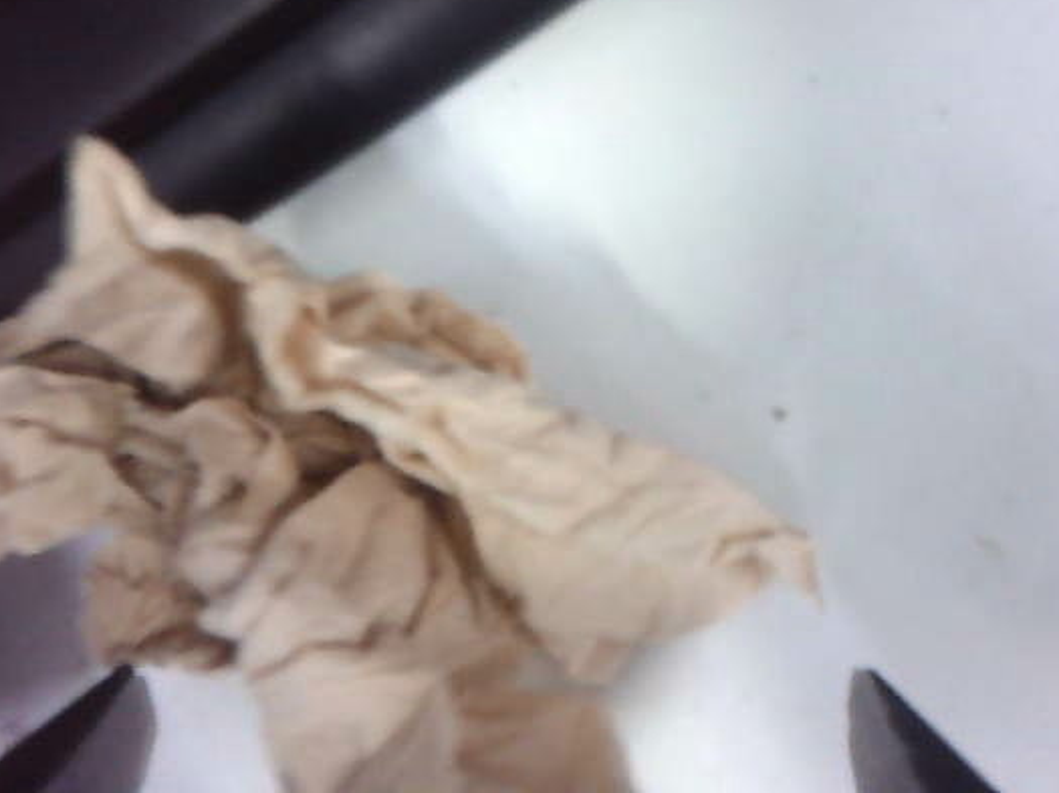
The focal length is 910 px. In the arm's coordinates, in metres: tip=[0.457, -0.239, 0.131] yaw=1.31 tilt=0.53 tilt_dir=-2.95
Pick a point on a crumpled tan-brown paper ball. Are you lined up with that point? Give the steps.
Crumpled tan-brown paper ball: at (345, 531)
Going straight down, the gripper lands at: (533, 626)
Offset right in the image ~ -0.020 m
Offset up in the image ~ 0.012 m
Image right, in the arm's axes = (cos(yaw), sin(yaw)) = (cos(1.31), sin(1.31)) = (0.258, 0.966)
Image up, in the arm's axes = (-sin(yaw), cos(yaw)) = (-0.966, 0.258)
Move = offset right * image right + offset up * image up = -0.020 * (0.258, 0.966) + 0.012 * (-0.966, 0.258) = (-0.017, -0.016) m
Target = tip + move = (0.457, -0.239) + (-0.017, -0.016) = (0.440, -0.255) m
Length of the move = sqrt((-0.017)**2 + (-0.016)**2) = 0.023 m
Lined up (within 0.02 m)? 0.023 >= 0.02, so no
